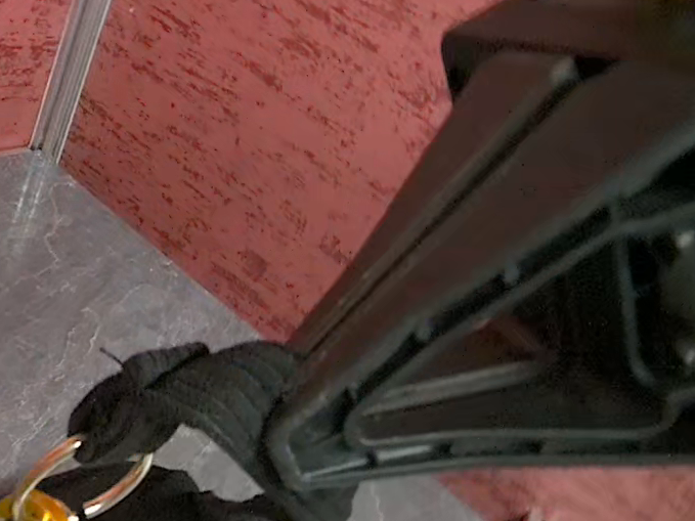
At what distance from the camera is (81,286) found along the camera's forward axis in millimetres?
683

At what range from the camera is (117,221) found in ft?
2.692

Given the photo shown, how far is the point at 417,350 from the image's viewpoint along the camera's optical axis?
0.124 m

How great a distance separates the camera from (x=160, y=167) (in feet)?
2.862

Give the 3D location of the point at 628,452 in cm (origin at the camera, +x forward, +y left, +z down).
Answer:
(13.8, -4.6, 3.2)

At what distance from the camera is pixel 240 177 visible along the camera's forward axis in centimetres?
83.8

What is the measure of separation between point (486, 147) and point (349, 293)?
0.033 m

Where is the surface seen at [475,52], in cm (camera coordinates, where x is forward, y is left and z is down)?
(15.9, -2.3, -4.0)

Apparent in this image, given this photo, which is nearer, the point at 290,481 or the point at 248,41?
the point at 290,481

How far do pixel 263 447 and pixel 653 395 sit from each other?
65mm

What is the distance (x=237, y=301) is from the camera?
0.879m

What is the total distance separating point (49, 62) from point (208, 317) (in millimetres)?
387

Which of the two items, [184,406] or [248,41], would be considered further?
[248,41]

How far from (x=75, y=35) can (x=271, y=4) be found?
263 mm

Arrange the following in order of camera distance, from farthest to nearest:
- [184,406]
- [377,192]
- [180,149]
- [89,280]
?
[180,149], [377,192], [89,280], [184,406]

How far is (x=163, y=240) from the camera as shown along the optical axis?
896 millimetres

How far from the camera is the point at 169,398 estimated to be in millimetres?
115

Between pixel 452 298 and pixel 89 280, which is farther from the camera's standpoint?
pixel 89 280

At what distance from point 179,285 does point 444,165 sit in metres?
0.686

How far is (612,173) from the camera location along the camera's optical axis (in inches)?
4.48

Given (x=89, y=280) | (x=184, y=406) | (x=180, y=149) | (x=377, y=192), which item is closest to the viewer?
(x=184, y=406)

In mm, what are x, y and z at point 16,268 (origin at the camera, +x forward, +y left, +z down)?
(646, 334, 6)

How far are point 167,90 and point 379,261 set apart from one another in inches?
30.58
